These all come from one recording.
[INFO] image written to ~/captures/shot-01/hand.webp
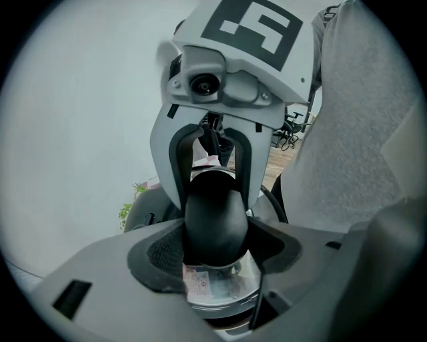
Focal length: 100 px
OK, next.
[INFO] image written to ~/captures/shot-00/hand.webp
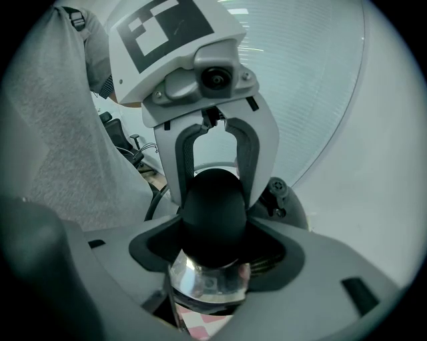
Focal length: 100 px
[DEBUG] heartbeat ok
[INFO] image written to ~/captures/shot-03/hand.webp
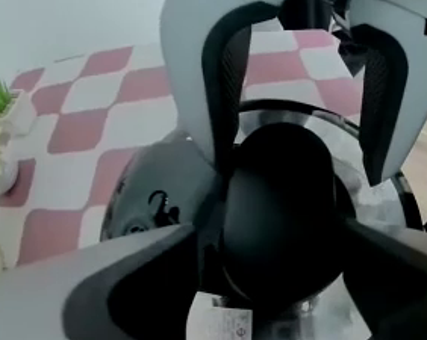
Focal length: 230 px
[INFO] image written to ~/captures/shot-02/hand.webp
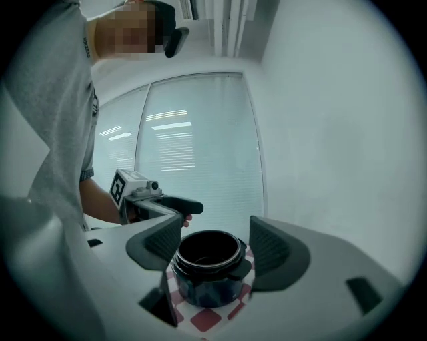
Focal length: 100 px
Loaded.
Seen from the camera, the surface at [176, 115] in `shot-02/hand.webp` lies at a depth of 80.2cm.
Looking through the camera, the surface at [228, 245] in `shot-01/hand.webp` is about 6.6cm away.
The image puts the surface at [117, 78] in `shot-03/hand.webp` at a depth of 30.7cm.
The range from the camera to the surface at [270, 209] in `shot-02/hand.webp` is 67.4cm.
